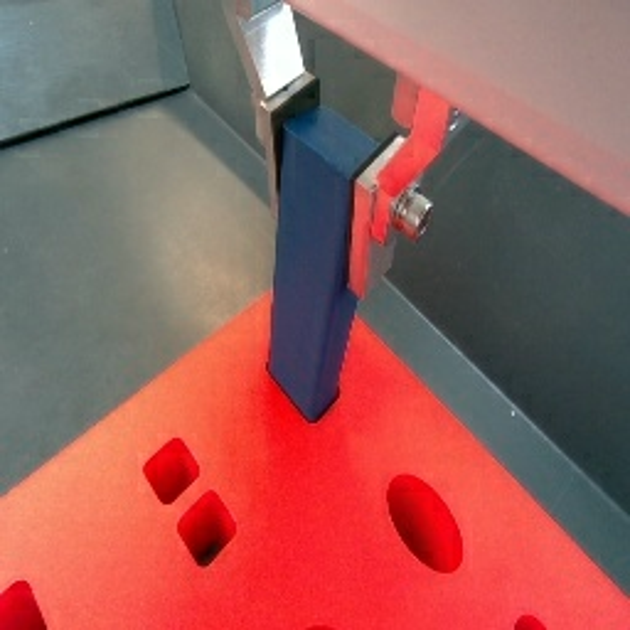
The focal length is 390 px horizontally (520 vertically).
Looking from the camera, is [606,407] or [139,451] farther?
[606,407]

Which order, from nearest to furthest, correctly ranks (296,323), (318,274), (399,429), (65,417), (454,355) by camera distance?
(318,274), (296,323), (399,429), (65,417), (454,355)

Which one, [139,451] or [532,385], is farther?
[532,385]

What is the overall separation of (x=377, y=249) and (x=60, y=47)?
1.233ft

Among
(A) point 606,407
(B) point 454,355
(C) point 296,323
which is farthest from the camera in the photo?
(B) point 454,355

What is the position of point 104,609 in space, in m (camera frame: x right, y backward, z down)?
(-0.071, -0.134, 0.078)

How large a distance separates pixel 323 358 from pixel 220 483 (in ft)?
0.199

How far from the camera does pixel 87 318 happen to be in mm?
253

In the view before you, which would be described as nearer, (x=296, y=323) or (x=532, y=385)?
(x=296, y=323)

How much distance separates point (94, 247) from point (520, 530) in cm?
30.2

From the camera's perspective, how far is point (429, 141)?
0.334 feet

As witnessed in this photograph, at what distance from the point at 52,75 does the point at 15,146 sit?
0.199 feet

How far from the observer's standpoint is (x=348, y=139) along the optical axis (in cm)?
12.7

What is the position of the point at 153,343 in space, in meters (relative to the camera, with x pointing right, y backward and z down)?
(-0.101, -0.251, 0.014)

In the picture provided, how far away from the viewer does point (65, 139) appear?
13.69 inches

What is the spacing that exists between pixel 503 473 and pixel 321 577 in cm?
10.1

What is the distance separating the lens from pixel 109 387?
0.756 ft

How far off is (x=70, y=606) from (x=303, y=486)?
0.301 ft

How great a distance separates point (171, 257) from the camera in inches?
11.55

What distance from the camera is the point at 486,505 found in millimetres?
180

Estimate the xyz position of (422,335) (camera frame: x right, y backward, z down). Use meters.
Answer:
(0.087, -0.294, 0.012)

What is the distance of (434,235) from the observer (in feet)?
0.945

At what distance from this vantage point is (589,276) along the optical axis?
9.14 inches
